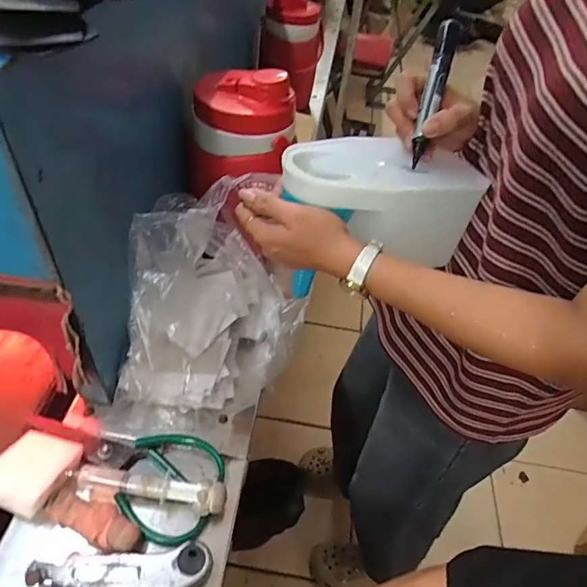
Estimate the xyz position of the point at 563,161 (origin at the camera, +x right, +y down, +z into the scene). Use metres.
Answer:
(0.195, -0.095, 0.332)

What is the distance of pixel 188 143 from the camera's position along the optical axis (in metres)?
0.610

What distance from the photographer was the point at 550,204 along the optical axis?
0.357m

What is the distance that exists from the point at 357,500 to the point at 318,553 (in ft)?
1.411

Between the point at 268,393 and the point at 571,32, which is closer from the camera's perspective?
the point at 571,32

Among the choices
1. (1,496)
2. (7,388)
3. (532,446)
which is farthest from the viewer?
(532,446)

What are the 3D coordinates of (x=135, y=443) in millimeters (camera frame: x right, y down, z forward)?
(-162, 154, 470)

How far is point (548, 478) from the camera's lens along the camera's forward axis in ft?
4.573

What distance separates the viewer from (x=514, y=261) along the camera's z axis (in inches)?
15.89

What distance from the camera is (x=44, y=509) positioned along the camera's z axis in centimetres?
42.0

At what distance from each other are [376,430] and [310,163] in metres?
0.433

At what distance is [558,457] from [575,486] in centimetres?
10.6

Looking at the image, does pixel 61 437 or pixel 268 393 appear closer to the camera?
pixel 61 437

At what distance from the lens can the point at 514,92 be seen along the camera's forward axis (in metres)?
0.400

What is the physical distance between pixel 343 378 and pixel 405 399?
354mm

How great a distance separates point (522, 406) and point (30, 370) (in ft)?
1.844

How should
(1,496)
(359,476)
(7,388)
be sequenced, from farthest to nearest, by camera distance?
(359,476) > (7,388) > (1,496)

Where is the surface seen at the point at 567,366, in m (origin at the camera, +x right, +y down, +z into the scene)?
(0.210, 0.056, 0.352)

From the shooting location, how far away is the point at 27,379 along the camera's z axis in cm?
53.8

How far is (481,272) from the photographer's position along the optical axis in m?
0.426

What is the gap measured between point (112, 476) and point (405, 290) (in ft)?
1.060

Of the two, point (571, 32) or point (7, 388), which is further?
point (7, 388)

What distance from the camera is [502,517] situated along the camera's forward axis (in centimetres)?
130.2
